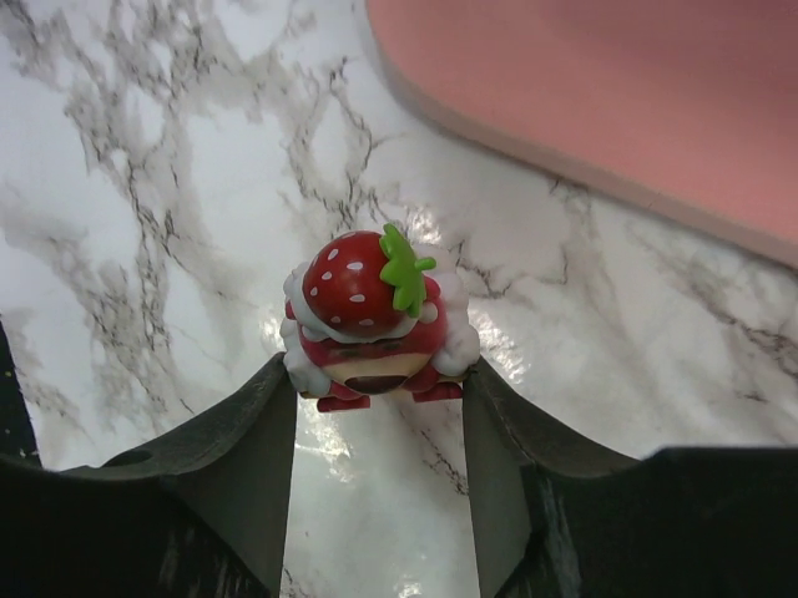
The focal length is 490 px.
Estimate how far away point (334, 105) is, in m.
0.246
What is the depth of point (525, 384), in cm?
20.1
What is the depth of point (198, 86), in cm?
26.3
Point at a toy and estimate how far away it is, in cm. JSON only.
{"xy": [375, 324], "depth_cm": 9.3}
